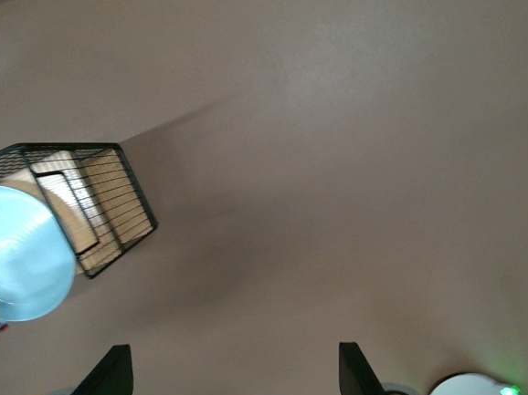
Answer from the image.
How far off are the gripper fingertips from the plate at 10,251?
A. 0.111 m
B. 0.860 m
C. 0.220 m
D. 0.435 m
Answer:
D. 0.435 m
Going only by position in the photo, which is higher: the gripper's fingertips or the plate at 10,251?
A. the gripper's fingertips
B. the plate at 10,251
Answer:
B. the plate at 10,251
